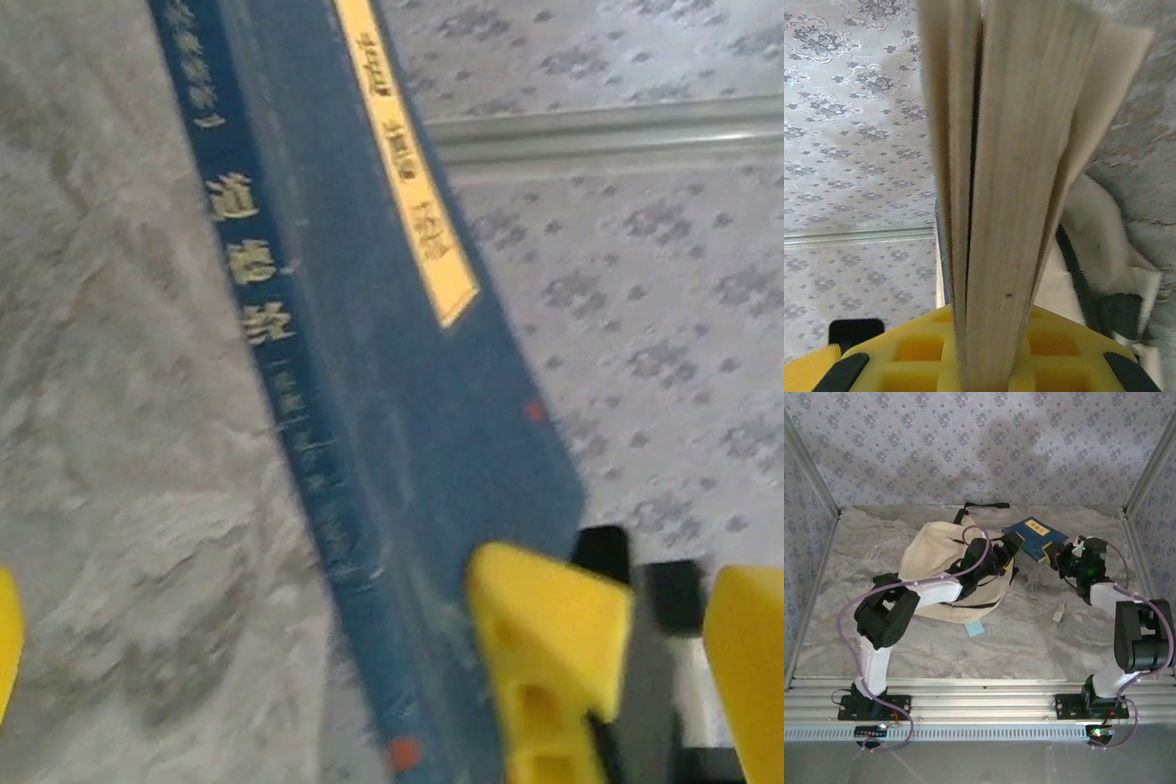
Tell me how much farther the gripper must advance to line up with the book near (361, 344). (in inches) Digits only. 2.2
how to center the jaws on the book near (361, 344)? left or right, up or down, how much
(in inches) 0.0 right, then 0.3 up
